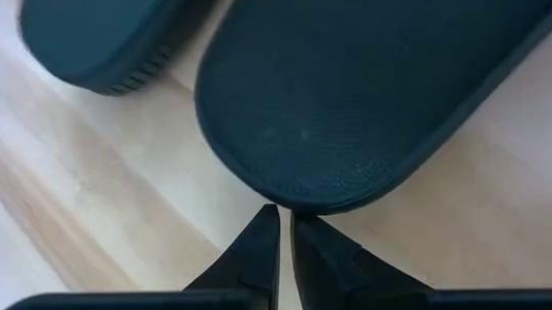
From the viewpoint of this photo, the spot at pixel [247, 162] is 10.2 cm away.
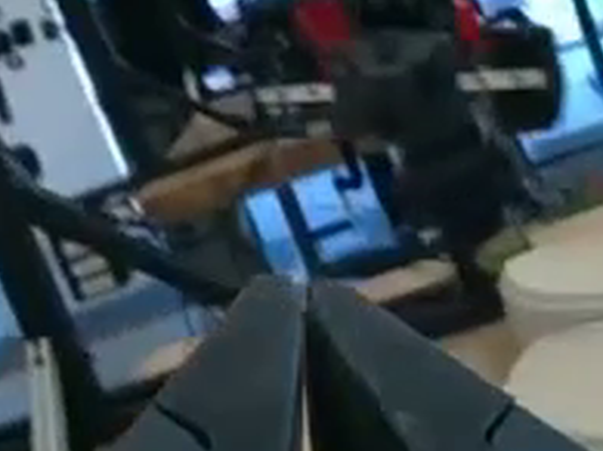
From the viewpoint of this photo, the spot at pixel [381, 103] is 57.2 cm away.
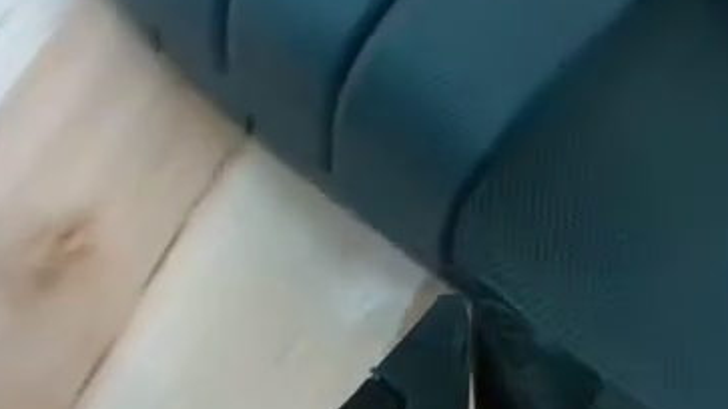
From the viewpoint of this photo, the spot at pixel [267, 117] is 11.6 cm away.
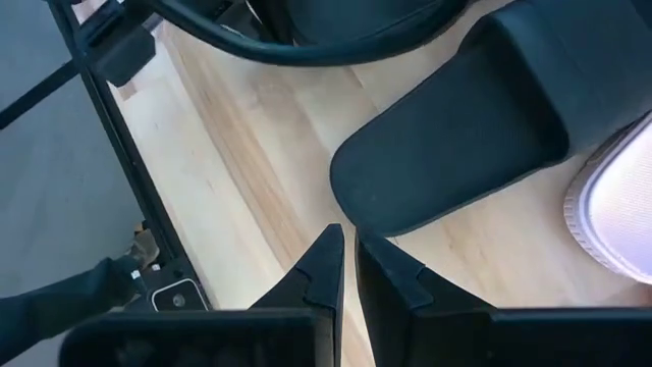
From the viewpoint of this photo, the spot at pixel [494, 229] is 22.3 cm away.
